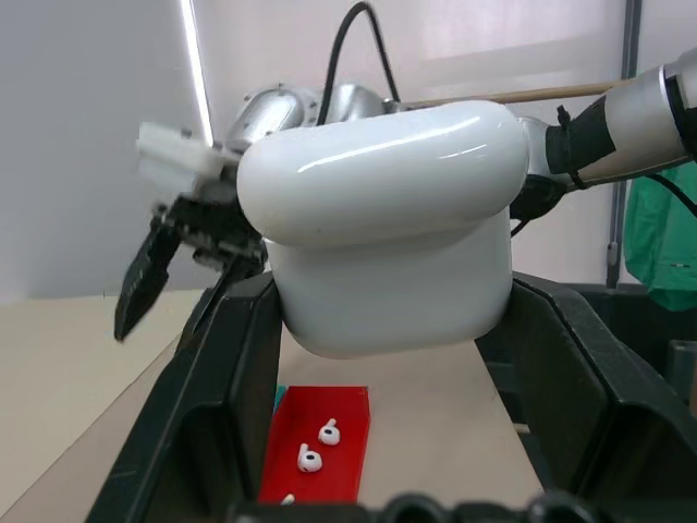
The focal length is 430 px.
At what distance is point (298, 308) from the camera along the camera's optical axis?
0.295 feet

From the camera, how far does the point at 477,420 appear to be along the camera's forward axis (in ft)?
1.14

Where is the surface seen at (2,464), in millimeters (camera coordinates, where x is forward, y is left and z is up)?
(357, 292, -170)

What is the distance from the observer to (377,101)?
0.28 m

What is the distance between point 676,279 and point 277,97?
913 millimetres

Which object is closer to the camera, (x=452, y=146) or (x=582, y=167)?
(x=452, y=146)

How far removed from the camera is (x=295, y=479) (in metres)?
0.30

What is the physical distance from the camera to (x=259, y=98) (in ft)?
0.91

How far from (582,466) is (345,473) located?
0.27 metres

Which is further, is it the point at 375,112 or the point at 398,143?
the point at 375,112

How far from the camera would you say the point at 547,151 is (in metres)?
0.33

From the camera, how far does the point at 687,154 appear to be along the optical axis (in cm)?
28.3

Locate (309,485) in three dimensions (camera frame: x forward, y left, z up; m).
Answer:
(0.296, 0.027, -0.154)

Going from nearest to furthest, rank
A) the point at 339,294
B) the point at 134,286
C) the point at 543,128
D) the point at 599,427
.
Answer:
the point at 599,427 → the point at 339,294 → the point at 134,286 → the point at 543,128

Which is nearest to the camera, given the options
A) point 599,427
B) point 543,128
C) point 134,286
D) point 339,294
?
point 599,427

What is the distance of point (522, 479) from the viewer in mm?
282

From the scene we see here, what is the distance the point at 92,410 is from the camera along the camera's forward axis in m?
0.43

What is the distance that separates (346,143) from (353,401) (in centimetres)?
31.6

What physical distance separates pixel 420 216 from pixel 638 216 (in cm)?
103.6

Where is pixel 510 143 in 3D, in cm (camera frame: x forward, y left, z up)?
(7.2, -2.7, 2.0)

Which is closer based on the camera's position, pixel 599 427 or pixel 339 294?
pixel 599 427

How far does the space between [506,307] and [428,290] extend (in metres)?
0.02

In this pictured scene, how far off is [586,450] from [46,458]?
0.44 metres
